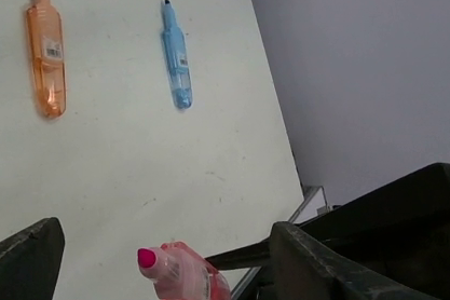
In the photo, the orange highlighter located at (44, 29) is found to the left of the gripper.
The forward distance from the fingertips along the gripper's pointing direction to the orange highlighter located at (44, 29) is 20.9 cm.
